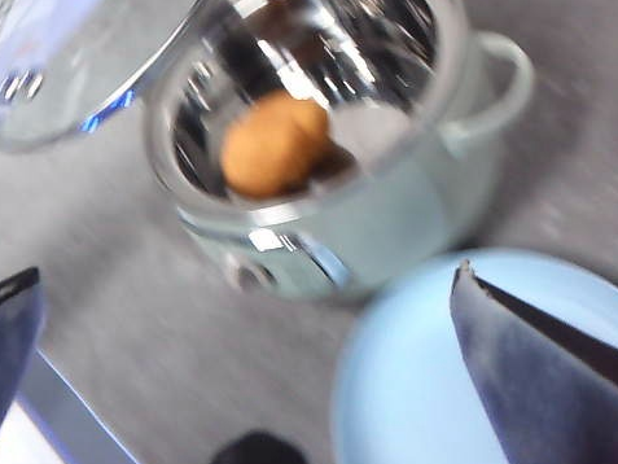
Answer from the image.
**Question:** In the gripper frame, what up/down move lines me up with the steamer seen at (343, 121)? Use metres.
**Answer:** 0.070 down

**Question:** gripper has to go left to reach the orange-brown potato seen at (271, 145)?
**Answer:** No

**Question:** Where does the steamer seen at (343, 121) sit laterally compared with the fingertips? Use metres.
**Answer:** 0.082 right

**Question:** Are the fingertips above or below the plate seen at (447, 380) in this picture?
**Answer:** Above

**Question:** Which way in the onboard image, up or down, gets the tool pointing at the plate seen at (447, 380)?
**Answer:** down

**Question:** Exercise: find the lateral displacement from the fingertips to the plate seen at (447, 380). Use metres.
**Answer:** 0.125 right

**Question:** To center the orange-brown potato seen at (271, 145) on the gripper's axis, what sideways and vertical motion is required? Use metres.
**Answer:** 0.016 right, then 0.062 down

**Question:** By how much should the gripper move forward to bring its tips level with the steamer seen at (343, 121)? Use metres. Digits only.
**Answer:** 0.371

